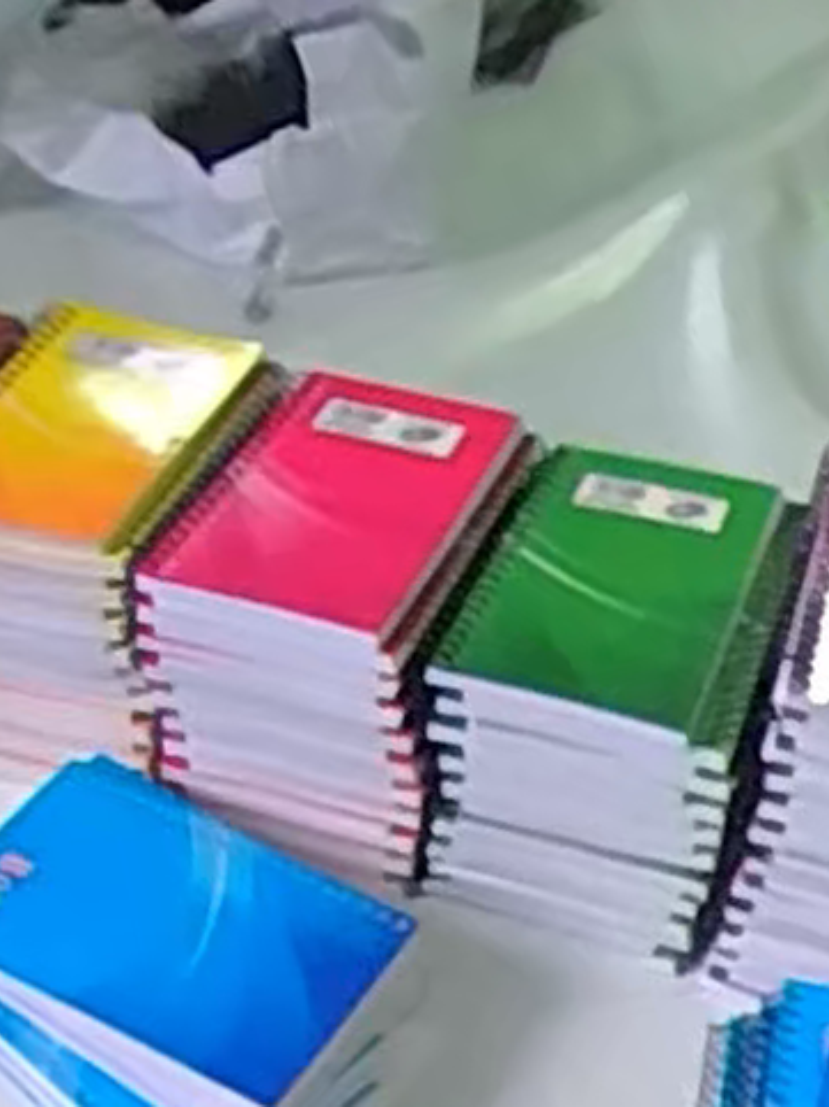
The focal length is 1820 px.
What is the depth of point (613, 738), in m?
0.559
